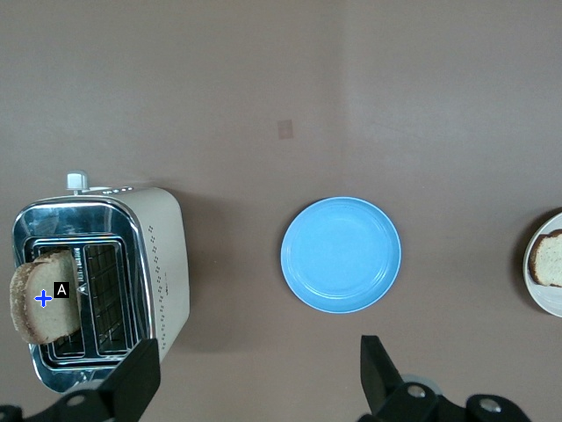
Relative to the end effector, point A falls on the left.
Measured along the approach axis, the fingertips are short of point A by 205 mm.
